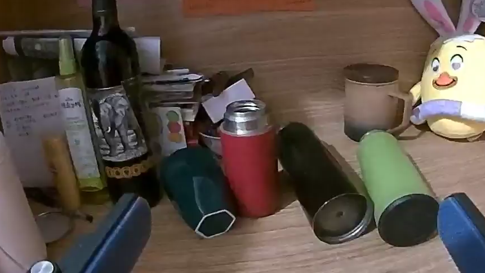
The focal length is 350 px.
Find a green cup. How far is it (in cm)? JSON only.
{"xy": [400, 197], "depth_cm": 31.0}
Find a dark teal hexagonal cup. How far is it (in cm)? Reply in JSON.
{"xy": [200, 193], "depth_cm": 34.6}
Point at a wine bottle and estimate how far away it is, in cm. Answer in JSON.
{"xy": [115, 95], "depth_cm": 34.0}
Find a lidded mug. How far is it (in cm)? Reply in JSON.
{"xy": [372, 100], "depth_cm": 53.2}
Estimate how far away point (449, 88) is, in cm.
51.6
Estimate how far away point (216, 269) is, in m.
0.305
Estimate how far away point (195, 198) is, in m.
0.343
